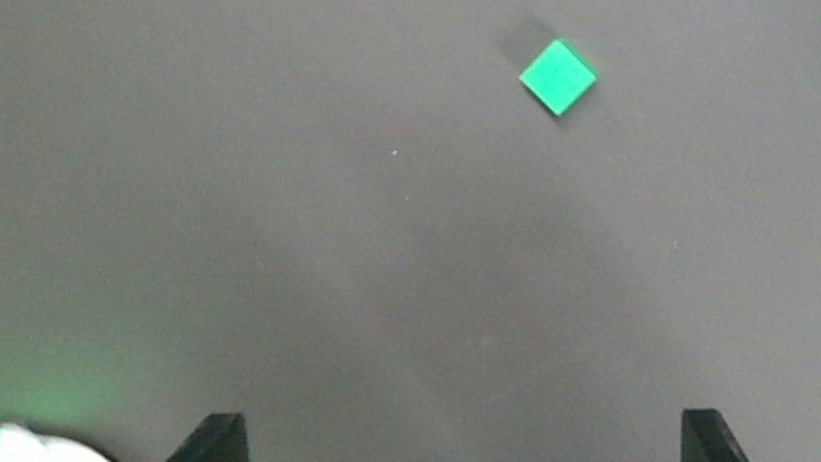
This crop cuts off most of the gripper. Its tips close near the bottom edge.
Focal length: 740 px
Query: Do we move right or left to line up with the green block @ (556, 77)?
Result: right
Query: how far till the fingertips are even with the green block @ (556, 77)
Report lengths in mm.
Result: 350
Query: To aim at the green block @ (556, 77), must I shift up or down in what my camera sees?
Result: up
